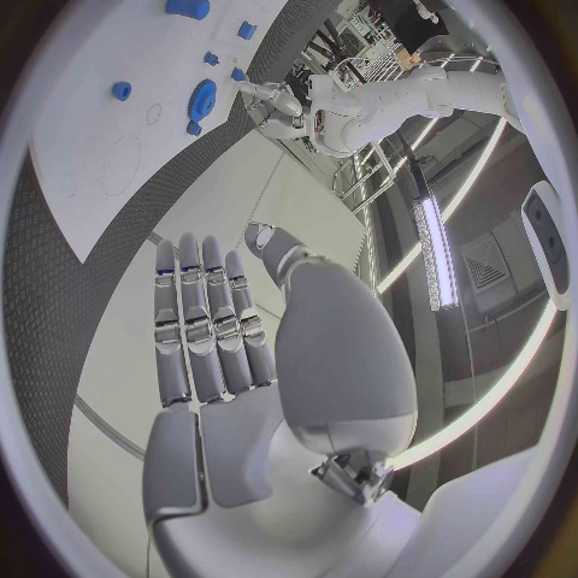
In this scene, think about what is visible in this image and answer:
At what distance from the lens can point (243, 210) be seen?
1150 millimetres

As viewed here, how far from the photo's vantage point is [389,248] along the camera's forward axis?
2.352m

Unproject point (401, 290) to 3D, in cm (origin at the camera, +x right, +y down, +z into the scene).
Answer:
(177.3, 1.5, 206.7)

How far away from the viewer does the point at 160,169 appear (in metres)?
0.210

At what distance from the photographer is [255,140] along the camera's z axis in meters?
1.131

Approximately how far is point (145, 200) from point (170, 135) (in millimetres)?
104

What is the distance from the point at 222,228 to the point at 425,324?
2415mm

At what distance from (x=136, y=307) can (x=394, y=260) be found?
10.024 feet

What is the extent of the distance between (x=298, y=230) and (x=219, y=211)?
610mm

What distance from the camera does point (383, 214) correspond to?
8.345 feet

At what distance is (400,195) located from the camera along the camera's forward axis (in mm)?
2252

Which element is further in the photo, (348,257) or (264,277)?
(348,257)

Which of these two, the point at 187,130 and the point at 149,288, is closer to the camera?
the point at 187,130

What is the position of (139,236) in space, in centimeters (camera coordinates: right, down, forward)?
(-29.4, -8.7, 24.8)

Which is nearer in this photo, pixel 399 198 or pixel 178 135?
pixel 178 135

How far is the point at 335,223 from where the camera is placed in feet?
4.334

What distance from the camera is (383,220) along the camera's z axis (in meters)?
2.536
